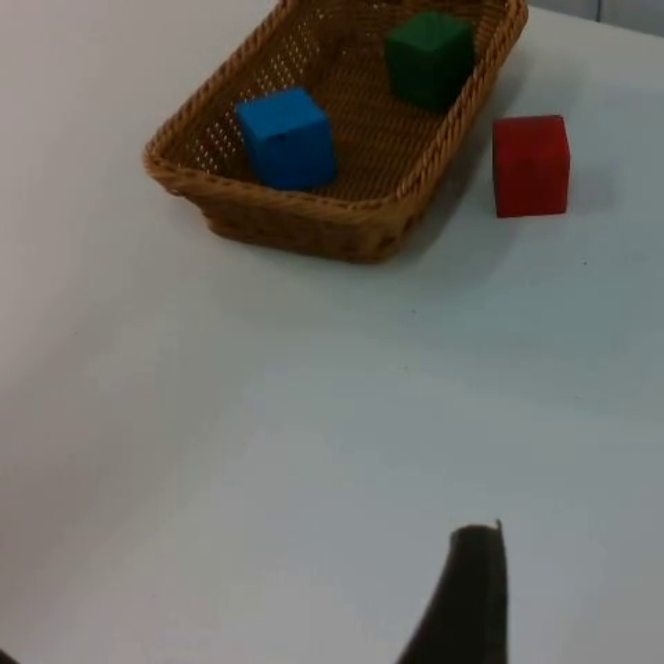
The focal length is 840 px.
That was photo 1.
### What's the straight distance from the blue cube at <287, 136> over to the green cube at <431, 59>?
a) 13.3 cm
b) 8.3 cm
a

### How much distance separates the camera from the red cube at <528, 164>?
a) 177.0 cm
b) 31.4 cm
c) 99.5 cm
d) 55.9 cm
d

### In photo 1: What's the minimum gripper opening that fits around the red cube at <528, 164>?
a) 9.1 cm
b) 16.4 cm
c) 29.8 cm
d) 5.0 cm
d

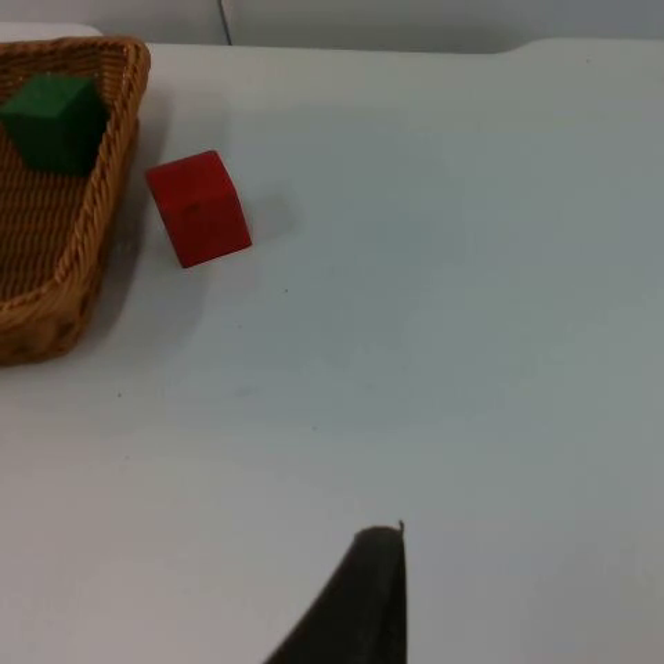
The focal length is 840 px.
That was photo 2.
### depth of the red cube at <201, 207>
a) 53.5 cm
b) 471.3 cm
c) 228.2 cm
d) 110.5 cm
a

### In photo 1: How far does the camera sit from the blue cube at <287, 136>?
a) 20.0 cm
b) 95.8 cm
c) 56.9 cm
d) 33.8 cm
c

